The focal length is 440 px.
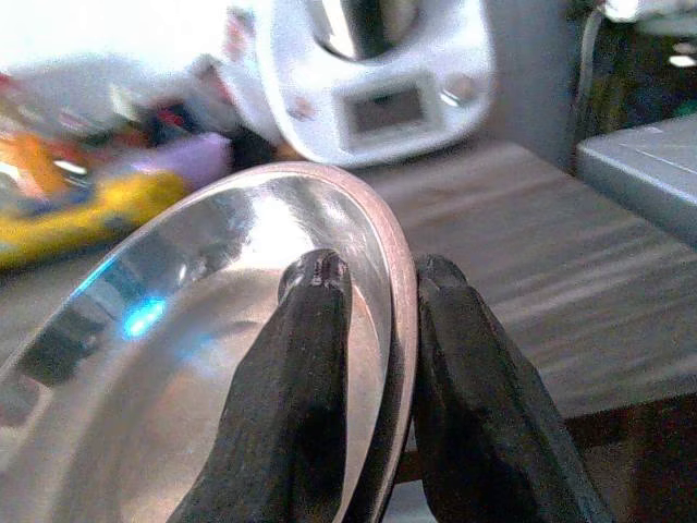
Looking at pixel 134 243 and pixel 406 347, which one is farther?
pixel 134 243

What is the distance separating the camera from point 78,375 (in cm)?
18.6

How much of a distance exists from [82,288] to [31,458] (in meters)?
0.066

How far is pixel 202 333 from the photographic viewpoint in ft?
0.603

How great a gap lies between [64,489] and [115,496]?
0.075ft

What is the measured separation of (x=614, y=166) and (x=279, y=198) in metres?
0.379

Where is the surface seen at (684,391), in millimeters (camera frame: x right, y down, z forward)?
(142, 57, 185)

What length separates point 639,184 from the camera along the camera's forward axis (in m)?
0.379

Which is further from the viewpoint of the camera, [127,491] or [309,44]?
[309,44]

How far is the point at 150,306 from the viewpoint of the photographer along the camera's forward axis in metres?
0.196

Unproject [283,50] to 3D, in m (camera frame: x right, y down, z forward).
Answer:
(-0.078, -0.249, 0.529)

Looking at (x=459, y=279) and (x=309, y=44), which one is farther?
(x=309, y=44)

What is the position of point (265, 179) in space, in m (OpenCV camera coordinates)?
(-0.030, -0.027, 0.156)

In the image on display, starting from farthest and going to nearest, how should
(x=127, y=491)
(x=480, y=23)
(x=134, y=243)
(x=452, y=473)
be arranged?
(x=480, y=23) → (x=134, y=243) → (x=127, y=491) → (x=452, y=473)

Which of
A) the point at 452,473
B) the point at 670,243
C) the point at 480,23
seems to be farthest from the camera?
the point at 480,23

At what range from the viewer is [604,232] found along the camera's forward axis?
0.987 ft

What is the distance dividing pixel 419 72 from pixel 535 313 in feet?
1.216

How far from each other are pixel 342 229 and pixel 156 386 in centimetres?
10.9

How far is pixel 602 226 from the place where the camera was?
309 mm

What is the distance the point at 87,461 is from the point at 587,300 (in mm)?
252

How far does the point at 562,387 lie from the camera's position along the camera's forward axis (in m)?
0.199

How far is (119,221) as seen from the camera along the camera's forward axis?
49.8 centimetres

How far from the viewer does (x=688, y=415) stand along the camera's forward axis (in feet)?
0.618
